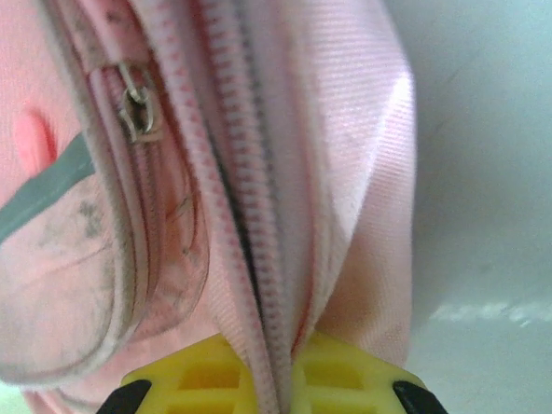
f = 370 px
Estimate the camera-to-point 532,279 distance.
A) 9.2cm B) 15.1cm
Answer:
A
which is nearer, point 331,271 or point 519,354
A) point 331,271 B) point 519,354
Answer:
A
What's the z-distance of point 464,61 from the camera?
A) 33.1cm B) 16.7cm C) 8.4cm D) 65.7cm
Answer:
C
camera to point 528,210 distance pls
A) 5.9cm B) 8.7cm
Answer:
B
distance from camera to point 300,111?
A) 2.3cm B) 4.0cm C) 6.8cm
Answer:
C
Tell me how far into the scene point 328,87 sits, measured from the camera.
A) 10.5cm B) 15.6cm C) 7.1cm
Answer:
C
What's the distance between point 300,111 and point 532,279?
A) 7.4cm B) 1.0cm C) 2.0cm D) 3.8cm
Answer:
A
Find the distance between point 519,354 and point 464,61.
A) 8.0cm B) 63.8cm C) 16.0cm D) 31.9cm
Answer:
A
